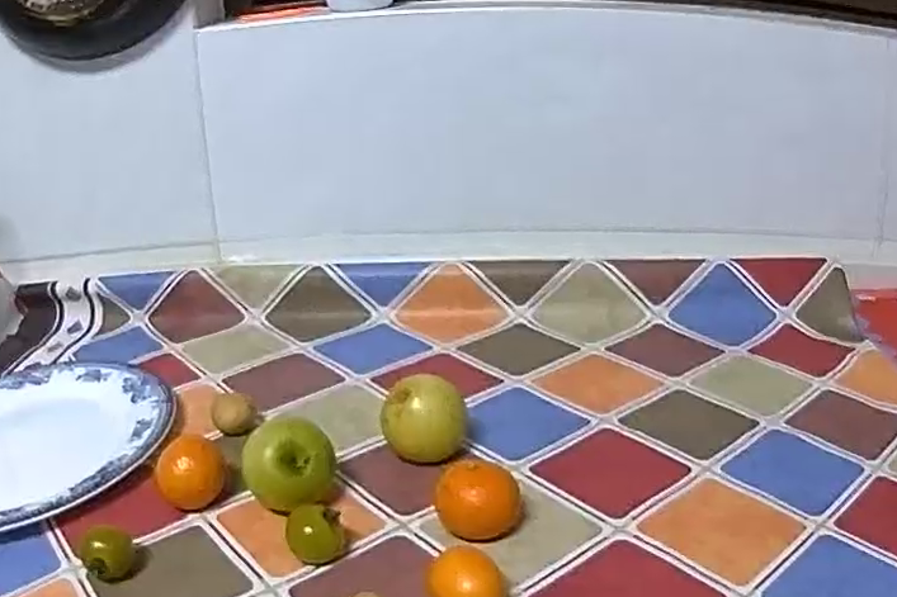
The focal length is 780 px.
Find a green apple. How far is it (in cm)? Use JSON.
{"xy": [289, 463], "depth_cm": 38.8}
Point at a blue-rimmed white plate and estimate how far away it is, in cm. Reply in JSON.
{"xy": [23, 450], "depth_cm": 46.2}
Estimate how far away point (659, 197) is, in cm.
61.9
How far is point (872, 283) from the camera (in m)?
0.626
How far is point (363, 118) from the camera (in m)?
0.596
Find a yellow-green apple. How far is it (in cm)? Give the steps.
Location: (425, 416)
Opposite edges: (423, 373), (423, 464)
Apparent size = 464 - 373 = 91 px
Physical size: about 5.0 cm
Depth = focal length * physical size / apparent size = 780 * 5.0 / 91 = 42.9 cm
